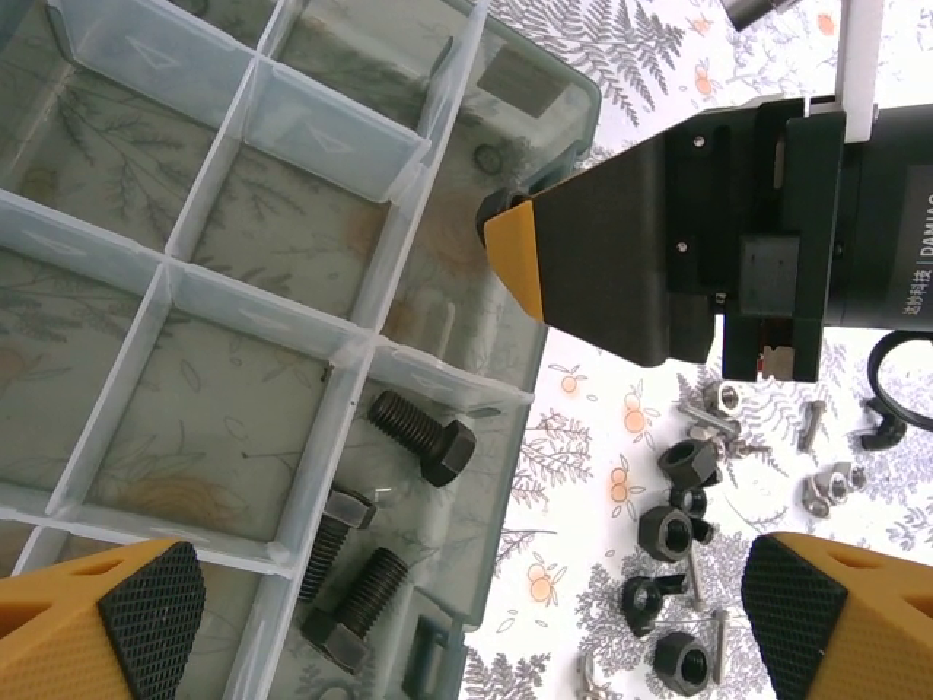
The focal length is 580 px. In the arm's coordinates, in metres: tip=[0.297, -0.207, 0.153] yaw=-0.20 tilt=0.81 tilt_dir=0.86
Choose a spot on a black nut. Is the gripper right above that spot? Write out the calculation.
Black nut: at (665, 531)
Where the gripper would land: (317, 529)
Offset right in the image ≈ 0.176 m
Offset up in the image ≈ -0.009 m
Image right, in the arm's axes = (cos(yaw), sin(yaw)) = (cos(-0.20), sin(-0.20)) = (0.980, -0.199)
Image up, in the arm's axes = (-sin(yaw), cos(yaw)) = (0.199, 0.980)
Move = offset right × image right + offset up × image up = 0.176 × (0.980, -0.199) + (-0.009) × (0.199, 0.980) = (0.171, -0.044) m
Target = tip + move = (0.297, -0.207) + (0.171, -0.044) = (0.468, -0.251) m
Distance to move = √(0.171² + (-0.044)²) = 0.177 m
Lined up (within 0.02 m)? 0.177 ≥ 0.02, so no
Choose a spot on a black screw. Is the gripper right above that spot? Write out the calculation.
Black screw: at (445, 448)
Where the gripper would land: (317, 529)
Offset right in the image ≈ 0.047 m
Offset up in the image ≈ 0.028 m
Image right, in the arm's axes = (cos(yaw), sin(yaw)) = (cos(-0.20), sin(-0.20)) = (0.980, -0.199)
Image up, in the arm's axes = (-sin(yaw), cos(yaw)) = (0.199, 0.980)
Move = offset right × image right + offset up × image up = 0.047 × (0.980, -0.199) + 0.028 × (0.199, 0.980) = (0.052, 0.018) m
Target = tip + move = (0.297, -0.207) + (0.052, 0.018) = (0.349, -0.189) m
Distance to move = √(0.052² + 0.018²) = 0.055 m
Lined up (within 0.02 m)? 0.055 ≥ 0.02, so no
